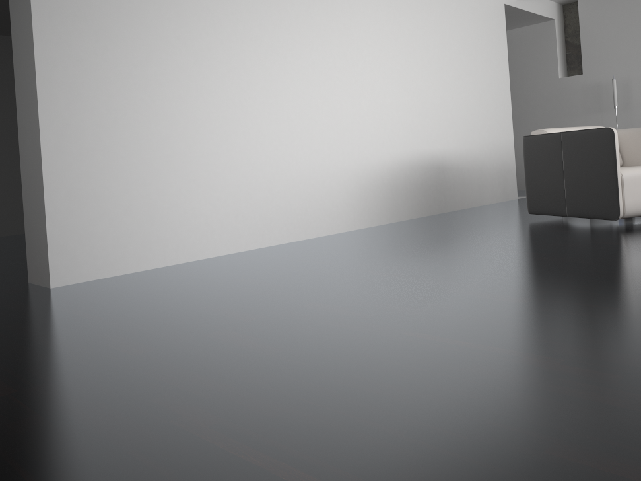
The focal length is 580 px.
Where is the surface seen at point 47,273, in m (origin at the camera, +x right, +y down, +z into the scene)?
(-1.43, 0.17, 3.10)

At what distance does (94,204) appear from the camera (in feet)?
10.5

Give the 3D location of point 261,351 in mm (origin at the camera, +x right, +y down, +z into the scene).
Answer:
(-173, 325, 1777)

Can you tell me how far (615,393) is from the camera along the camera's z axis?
1304mm

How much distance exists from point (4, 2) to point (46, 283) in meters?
3.54

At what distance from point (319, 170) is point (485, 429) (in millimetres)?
3369

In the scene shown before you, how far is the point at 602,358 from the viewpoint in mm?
1515

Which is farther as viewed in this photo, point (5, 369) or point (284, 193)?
point (284, 193)

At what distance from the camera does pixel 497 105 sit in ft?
20.8

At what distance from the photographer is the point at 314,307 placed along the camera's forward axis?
226 cm

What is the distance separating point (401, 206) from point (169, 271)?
2435mm

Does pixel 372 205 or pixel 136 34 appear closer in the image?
pixel 136 34

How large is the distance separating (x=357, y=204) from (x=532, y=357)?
3.25 m

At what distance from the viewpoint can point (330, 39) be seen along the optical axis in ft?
14.6

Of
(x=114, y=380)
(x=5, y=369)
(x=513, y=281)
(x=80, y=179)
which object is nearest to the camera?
(x=114, y=380)

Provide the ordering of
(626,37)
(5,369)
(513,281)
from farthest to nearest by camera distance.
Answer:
(626,37) → (513,281) → (5,369)

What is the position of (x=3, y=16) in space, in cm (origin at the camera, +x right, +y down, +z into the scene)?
(-320, -225, 567)

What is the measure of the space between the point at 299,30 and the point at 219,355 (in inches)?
122

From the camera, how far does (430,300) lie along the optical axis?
2.23m

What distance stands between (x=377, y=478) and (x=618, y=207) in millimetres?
3300

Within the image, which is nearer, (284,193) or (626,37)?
(284,193)

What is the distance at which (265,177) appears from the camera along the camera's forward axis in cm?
405

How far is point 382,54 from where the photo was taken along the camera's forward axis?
16.1 feet
